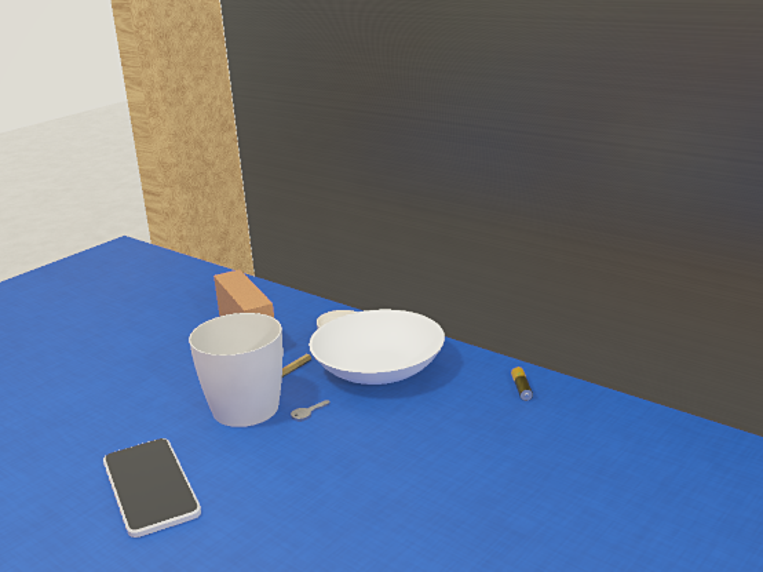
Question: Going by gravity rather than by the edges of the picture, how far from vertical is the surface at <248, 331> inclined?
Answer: 5 degrees

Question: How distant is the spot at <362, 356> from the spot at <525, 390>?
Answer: 8.3 in

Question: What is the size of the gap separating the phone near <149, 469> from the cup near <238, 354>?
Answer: 2.3 in

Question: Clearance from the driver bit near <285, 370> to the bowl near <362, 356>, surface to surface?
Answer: 0.9 in

